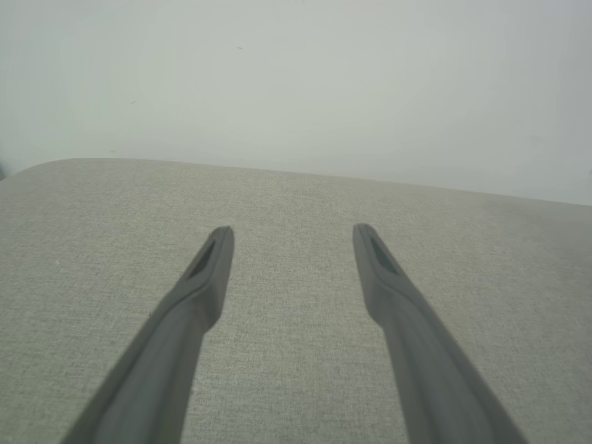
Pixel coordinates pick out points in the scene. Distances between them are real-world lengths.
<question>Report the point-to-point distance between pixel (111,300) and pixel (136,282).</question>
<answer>0.023 meters or so.</answer>
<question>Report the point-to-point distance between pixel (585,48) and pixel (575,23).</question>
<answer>0.059 meters or so.</answer>
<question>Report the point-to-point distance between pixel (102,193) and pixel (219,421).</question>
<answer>0.314 meters or so.</answer>
